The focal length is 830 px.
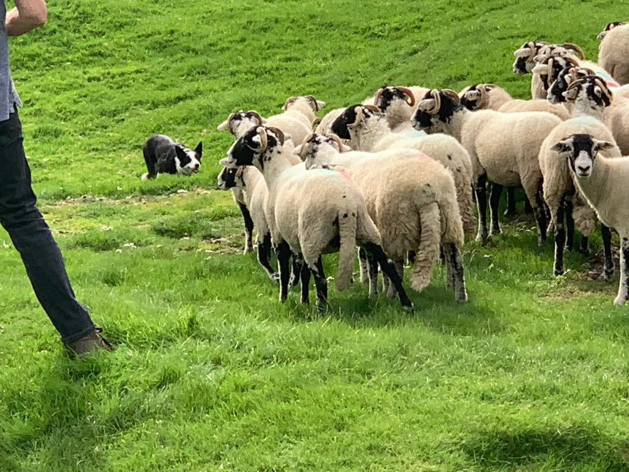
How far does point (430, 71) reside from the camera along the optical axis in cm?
1984

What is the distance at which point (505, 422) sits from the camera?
4527mm

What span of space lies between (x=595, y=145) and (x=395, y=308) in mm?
2536

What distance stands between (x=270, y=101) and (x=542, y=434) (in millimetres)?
17534

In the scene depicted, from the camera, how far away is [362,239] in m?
7.21

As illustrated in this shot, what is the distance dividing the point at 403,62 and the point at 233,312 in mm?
16417

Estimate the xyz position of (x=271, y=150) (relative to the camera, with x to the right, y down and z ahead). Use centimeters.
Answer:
(-44, -88, 852)

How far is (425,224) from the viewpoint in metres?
7.23

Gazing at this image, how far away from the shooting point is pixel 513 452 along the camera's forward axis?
4.35 m

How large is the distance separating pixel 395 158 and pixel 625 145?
3549mm

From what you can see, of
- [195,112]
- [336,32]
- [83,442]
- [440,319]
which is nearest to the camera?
[83,442]

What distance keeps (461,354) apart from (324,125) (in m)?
6.43

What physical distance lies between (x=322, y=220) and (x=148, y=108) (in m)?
16.4

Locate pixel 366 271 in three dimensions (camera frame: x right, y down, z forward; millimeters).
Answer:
(567, 393, 9023)

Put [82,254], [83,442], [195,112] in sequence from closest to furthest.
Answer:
[83,442]
[82,254]
[195,112]

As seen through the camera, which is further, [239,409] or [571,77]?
[571,77]

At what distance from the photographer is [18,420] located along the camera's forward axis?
16.2 ft

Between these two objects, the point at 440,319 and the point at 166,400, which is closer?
the point at 166,400

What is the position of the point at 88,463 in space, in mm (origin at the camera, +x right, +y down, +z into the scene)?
(-1241, 1251, 4539)

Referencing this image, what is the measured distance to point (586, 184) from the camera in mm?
7914

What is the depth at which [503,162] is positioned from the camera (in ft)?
32.0

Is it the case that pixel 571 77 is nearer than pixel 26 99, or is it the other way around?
pixel 571 77

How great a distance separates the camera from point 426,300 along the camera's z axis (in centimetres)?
771
